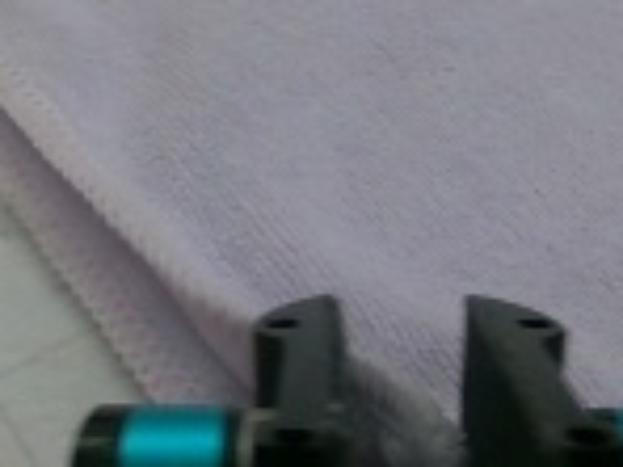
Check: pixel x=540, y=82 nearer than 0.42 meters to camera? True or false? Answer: true
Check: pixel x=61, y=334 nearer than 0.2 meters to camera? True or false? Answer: true
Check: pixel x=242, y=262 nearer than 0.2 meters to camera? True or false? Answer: true
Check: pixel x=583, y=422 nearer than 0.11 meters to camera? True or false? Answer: true
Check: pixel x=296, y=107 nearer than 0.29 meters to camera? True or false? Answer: true
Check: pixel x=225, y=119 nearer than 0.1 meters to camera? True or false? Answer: false
